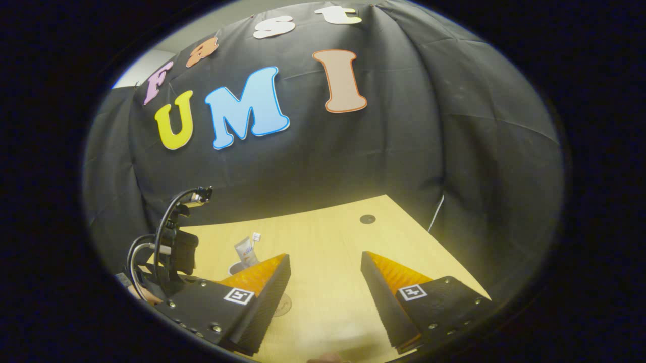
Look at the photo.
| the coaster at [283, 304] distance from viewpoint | 24.3 centimetres |
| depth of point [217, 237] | 52.6 centimetres |
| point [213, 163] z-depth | 59.0 centimetres |
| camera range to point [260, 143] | 55.9 centimetres |
